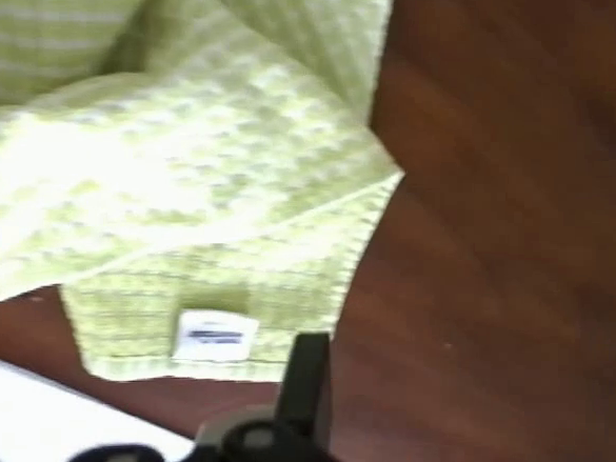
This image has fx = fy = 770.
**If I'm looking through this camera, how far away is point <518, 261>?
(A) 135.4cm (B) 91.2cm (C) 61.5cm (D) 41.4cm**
D

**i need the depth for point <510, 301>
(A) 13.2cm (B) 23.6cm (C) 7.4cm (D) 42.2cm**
D

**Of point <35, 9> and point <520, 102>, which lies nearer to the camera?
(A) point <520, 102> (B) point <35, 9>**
B

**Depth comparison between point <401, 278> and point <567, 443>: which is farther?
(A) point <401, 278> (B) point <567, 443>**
B

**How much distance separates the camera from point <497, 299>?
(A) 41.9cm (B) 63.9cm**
A

